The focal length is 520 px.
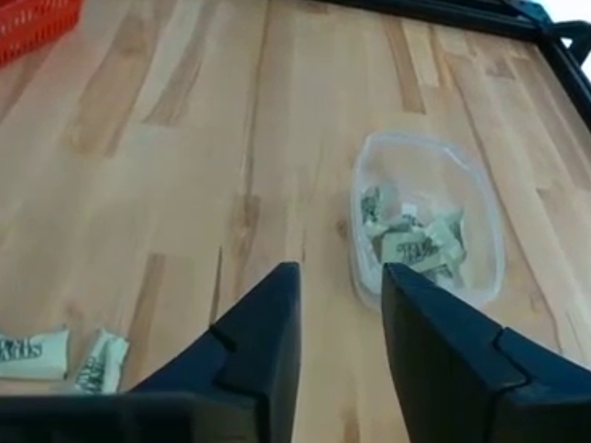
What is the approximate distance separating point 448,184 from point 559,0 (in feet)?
11.078

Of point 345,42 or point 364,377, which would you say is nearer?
point 364,377

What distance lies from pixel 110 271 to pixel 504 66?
49.6 cm

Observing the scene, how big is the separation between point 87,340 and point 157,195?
0.115 metres

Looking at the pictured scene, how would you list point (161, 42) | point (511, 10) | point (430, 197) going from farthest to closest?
point (511, 10), point (161, 42), point (430, 197)

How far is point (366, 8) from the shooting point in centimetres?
62.9

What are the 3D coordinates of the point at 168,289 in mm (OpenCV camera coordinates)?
(-76, 40, 319)

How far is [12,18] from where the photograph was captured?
16.30 inches

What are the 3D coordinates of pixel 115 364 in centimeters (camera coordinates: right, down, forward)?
(-9.4, 7.5, 27.7)

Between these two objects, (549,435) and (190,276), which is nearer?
(549,435)

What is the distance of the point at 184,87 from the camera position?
0.457 meters

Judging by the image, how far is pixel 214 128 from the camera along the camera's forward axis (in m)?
0.427

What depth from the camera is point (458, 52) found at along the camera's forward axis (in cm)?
60.1

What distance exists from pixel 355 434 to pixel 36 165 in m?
0.274

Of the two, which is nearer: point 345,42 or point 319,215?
point 319,215

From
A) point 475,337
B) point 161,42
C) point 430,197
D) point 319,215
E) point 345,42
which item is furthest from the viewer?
point 345,42

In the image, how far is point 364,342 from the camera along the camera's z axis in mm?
321

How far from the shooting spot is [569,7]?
10.231ft

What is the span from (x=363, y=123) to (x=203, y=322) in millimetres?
248

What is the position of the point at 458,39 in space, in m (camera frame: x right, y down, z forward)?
(0.197, -0.220, 0.623)

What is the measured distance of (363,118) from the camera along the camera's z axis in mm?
477

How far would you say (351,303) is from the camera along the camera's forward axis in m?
0.338

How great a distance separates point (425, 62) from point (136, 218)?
1.234 feet
